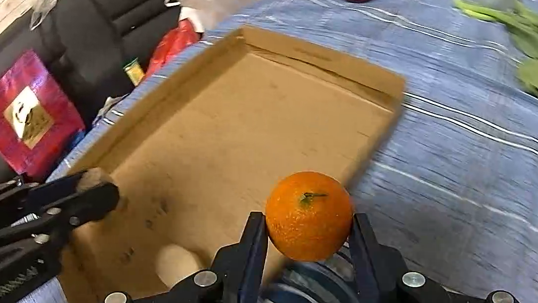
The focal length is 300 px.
From the camera's viewpoint, should the orange at <308, 216> be moved right or left to close the sideways gap to the pale round fruit at <176, 263>?
Answer:
Left
Suppose the pale round fruit at <176, 263> gets towed away from the orange at <308, 216>. Which side of the pale round fruit at <176, 263> is at the front, left or right?
Answer:
Left
A laser rangefinder at the camera fires one pulse that strikes both the pale round fruit at <176, 263> and the orange at <308, 216>. Does the reflection off the pale round fruit at <176, 263> come back later?
Answer:
Yes
